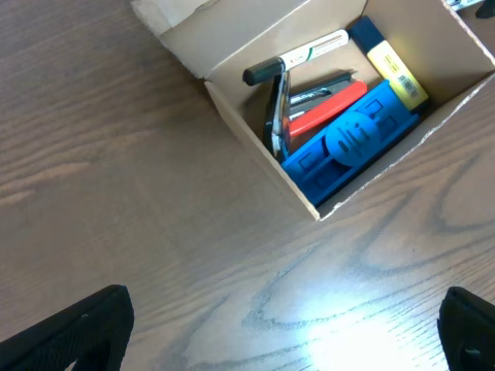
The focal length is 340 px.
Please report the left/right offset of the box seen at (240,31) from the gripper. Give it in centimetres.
Left by 3.2 centimetres
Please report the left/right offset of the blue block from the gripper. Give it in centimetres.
Right by 4.5 centimetres
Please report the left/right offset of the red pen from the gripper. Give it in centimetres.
Right by 6.7 centimetres
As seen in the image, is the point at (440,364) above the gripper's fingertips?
No
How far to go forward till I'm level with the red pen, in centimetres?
~26.8 centimetres
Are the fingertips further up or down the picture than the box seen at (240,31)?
Down
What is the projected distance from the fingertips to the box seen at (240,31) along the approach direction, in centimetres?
~21.3 centimetres
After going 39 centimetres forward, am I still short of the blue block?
No
